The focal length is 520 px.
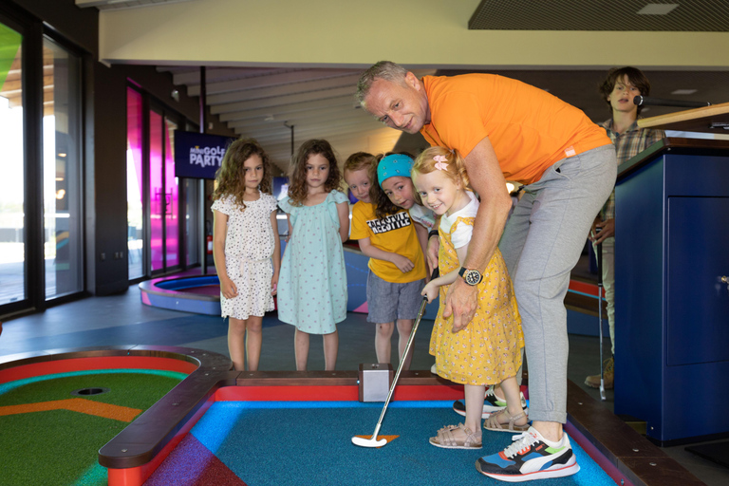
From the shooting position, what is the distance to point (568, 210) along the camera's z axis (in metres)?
1.44

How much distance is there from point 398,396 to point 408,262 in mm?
757

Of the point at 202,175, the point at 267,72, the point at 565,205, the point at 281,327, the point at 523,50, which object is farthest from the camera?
the point at 267,72

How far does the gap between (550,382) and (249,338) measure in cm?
163

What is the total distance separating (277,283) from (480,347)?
142cm

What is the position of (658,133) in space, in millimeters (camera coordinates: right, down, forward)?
(1464, -546, 2588)

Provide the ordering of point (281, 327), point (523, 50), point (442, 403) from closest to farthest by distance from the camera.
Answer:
point (442, 403)
point (281, 327)
point (523, 50)

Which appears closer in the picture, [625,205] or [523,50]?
[625,205]

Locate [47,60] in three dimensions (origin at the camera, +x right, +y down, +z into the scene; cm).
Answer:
(-333, -192, 546)

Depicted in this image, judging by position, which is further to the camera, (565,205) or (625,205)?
(625,205)

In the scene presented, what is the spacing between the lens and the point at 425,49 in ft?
19.9

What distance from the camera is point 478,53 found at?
6.11m

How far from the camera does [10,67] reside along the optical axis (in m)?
4.71

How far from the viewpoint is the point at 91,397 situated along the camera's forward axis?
2100mm

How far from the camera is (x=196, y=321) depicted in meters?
4.59

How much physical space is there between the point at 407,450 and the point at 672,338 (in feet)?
3.34

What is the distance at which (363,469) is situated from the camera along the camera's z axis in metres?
1.33

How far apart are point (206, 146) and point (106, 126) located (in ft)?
4.33

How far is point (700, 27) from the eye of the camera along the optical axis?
585 centimetres

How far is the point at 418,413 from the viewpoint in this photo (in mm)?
1779

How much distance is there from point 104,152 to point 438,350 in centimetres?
610

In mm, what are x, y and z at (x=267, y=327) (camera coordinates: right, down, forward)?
(-811, 700, 4328)

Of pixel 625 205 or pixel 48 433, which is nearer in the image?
pixel 48 433
